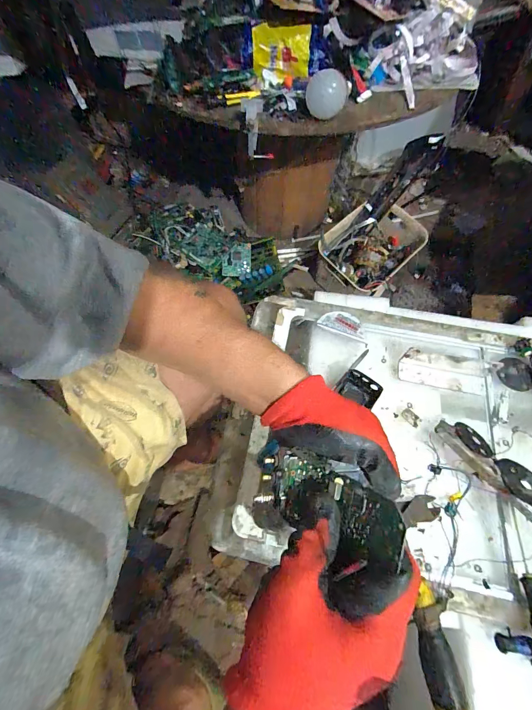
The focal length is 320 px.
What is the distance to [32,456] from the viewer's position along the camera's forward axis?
24.8 cm

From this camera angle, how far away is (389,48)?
522mm

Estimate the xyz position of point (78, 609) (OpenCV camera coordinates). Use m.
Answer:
(-0.160, 0.215, 0.287)

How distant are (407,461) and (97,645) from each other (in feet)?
1.428

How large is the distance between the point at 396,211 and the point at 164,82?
0.657 m

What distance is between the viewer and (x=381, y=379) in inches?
20.40

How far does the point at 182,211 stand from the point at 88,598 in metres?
1.001

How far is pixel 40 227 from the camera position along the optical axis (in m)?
0.234

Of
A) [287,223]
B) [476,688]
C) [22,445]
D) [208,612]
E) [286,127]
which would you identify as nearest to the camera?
[22,445]

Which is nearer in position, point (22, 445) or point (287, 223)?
point (22, 445)

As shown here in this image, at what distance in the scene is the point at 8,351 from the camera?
238 millimetres

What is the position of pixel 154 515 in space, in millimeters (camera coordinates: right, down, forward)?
(-240, 339, 712)

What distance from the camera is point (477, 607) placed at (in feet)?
1.308

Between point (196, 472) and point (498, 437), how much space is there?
0.581 m

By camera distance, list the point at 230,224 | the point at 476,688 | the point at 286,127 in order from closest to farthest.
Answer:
the point at 476,688 → the point at 286,127 → the point at 230,224

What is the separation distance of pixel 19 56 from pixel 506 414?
1.293 metres

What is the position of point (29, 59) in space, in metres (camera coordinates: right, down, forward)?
(-0.586, -0.735, 0.752)

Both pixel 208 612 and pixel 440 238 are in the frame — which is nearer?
pixel 208 612

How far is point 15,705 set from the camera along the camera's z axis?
0.244 meters

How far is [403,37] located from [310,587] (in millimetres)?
771

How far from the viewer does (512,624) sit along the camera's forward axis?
397mm

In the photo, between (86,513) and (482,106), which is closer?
(86,513)

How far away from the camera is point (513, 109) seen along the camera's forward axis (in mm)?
1292
